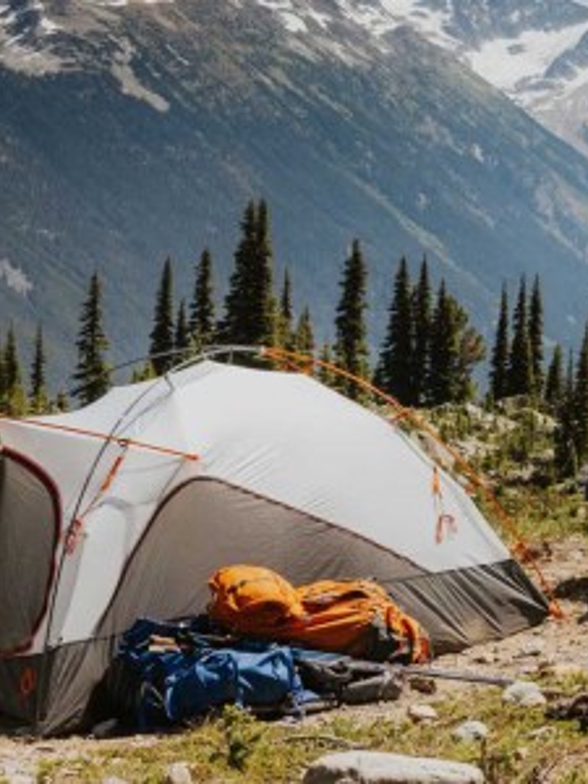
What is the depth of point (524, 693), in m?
8.523
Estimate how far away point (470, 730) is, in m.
7.684
